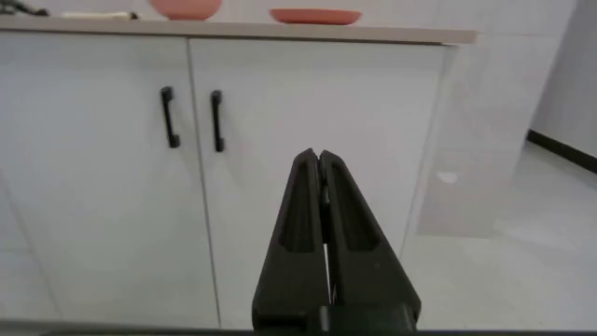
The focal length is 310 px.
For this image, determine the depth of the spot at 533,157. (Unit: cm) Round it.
It's 184 cm away.
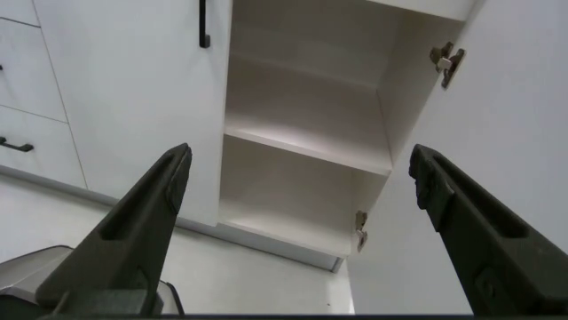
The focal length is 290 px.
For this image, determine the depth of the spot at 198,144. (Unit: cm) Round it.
It's 64 cm away.
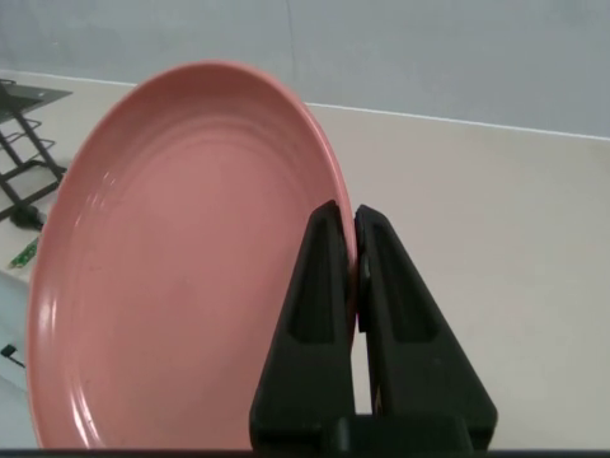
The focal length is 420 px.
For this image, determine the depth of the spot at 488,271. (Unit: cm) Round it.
It's 45 cm away.
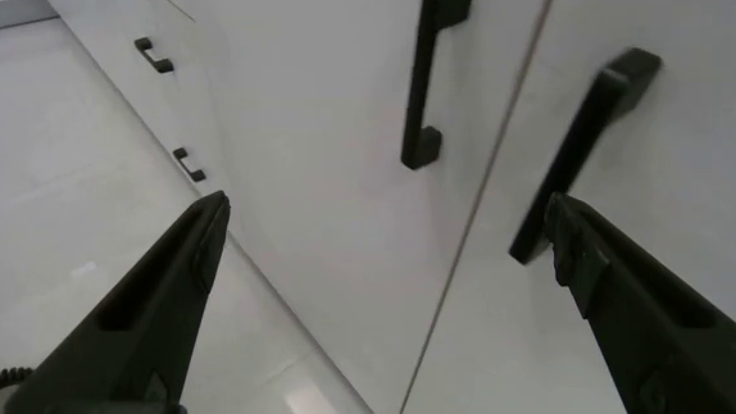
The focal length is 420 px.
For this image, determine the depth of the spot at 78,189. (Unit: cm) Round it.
It's 100 cm away.
